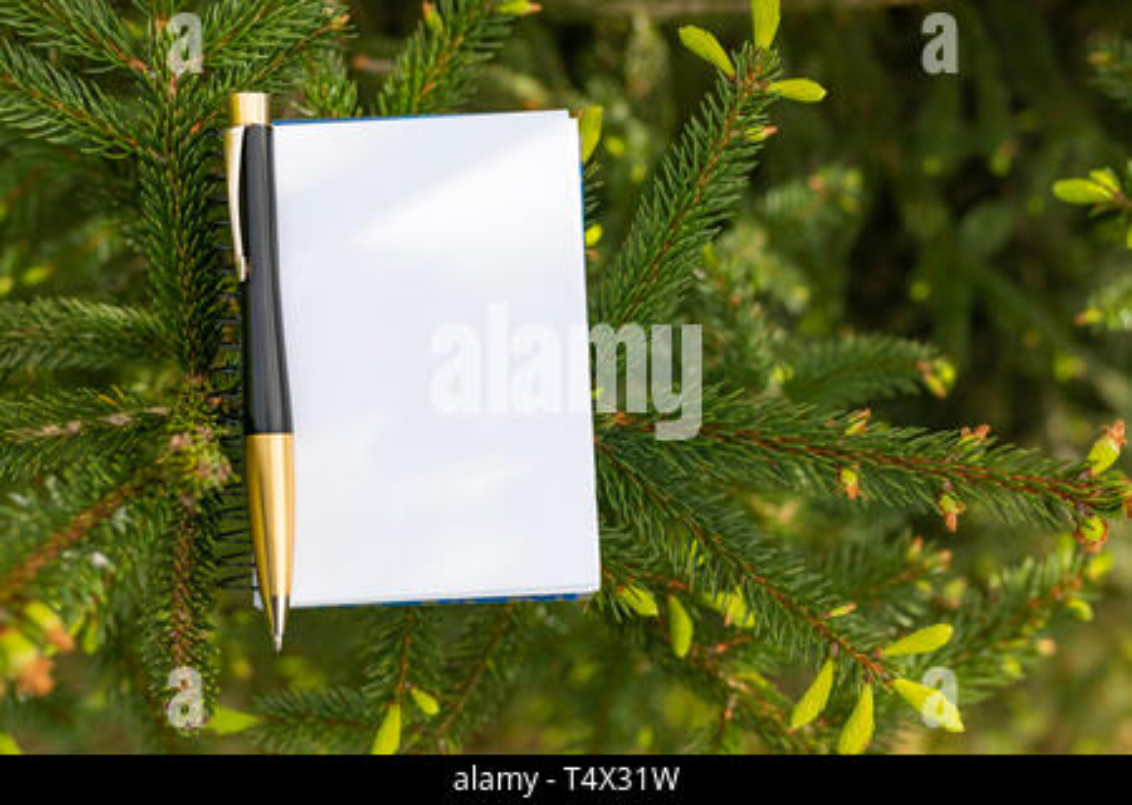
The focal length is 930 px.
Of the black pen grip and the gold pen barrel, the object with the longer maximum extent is the black pen grip.
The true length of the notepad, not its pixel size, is 12.2 cm.
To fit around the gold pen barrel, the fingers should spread 1.0 cm.
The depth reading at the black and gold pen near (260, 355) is 22.6 cm.
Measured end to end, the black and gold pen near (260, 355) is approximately 13.6 cm.
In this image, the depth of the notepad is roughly 23.4 cm.
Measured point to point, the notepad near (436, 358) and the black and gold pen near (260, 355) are 4.3 cm apart.
